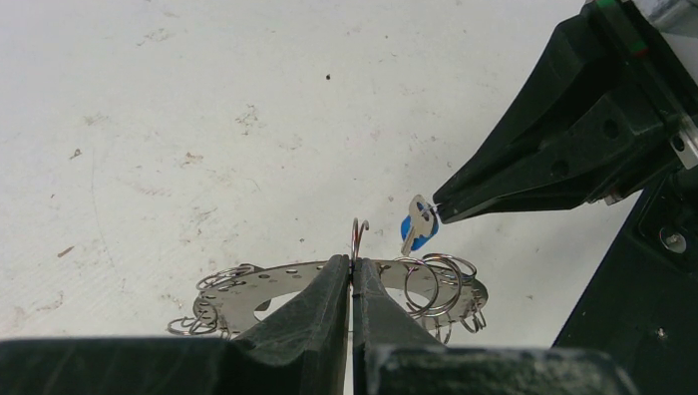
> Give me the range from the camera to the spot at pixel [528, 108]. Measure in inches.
about 8 inches
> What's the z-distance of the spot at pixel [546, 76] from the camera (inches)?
about 7 inches
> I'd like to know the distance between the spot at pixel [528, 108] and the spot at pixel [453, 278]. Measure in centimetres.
about 9 centimetres
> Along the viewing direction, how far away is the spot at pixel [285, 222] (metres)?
about 0.38 metres
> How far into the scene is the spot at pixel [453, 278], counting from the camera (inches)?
about 7 inches
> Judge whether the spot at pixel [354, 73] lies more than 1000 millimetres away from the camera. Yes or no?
no
